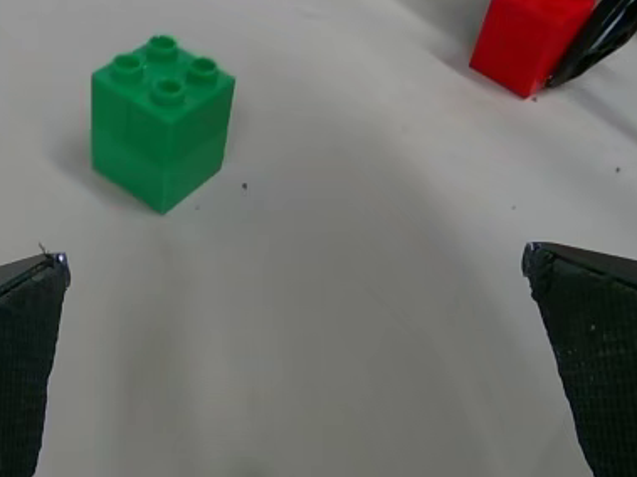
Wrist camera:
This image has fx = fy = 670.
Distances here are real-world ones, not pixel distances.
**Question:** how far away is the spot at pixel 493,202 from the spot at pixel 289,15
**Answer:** 132 millimeters

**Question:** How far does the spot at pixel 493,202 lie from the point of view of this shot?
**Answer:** 257 millimeters

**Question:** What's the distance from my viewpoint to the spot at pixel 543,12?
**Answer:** 273 millimeters

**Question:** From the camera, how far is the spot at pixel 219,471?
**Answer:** 157 millimeters

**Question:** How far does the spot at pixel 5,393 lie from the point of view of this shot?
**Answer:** 72 millimeters

